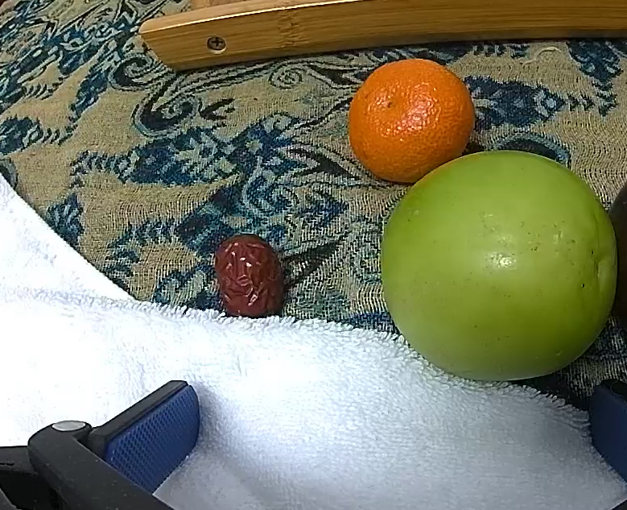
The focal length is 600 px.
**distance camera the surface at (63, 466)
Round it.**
0.08 m.

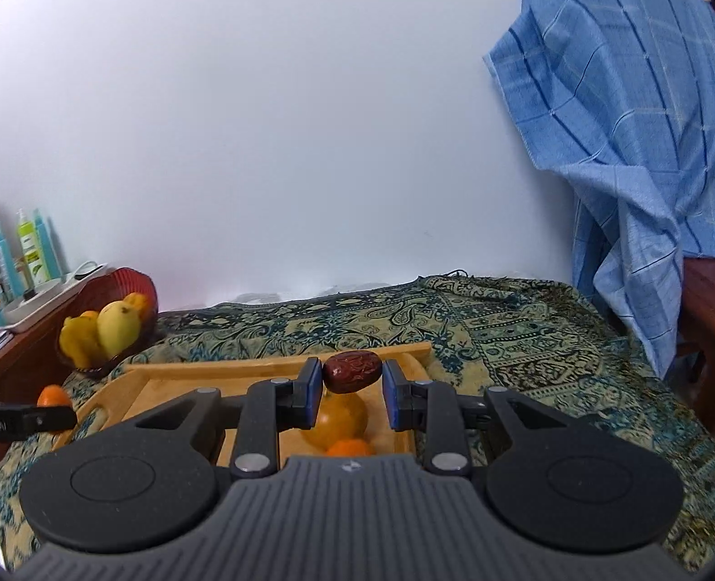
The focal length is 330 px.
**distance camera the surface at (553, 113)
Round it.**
0.44 m.

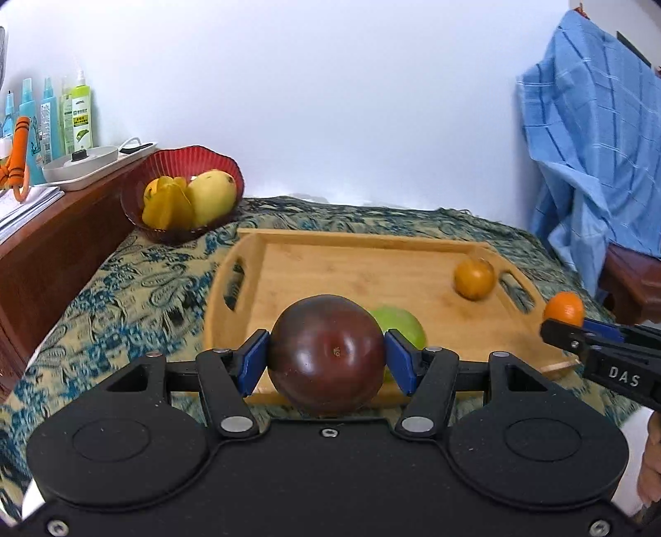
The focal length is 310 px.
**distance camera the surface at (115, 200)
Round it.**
0.44 m.

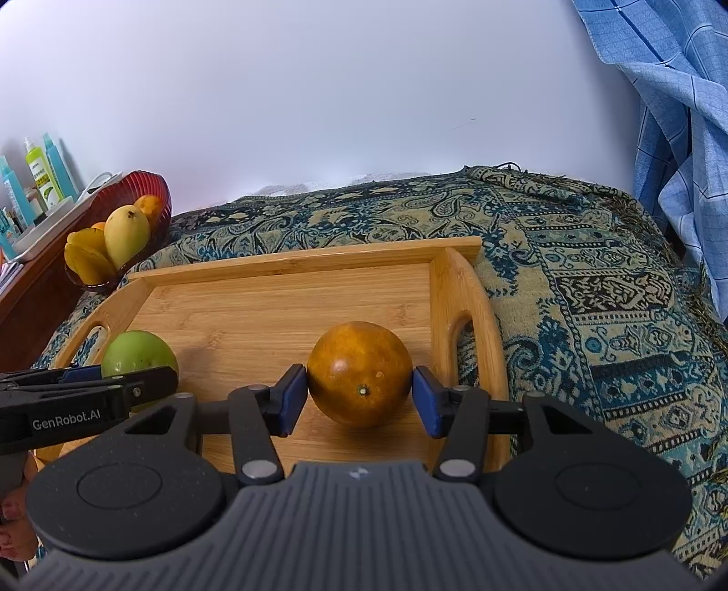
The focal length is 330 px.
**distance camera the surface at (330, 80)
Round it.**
0.45 m.

